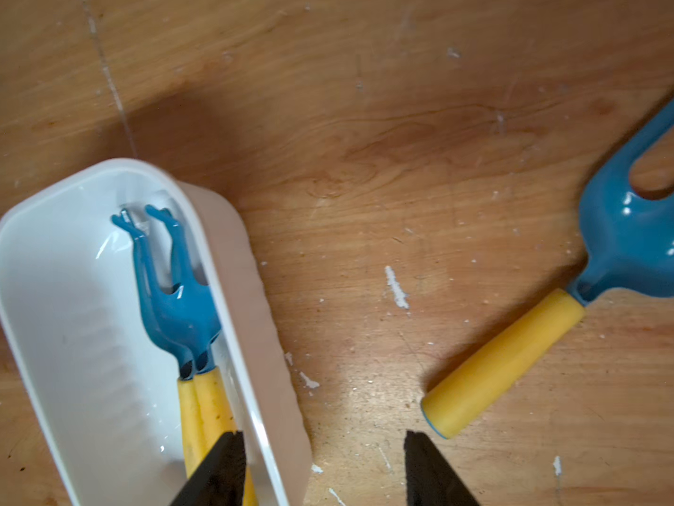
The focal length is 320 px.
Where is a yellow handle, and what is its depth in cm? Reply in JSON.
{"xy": [506, 357], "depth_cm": 17.7}
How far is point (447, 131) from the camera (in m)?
0.179
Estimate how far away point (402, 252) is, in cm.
19.7
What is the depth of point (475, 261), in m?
0.187
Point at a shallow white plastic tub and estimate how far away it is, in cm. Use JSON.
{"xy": [99, 377], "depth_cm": 24.5}
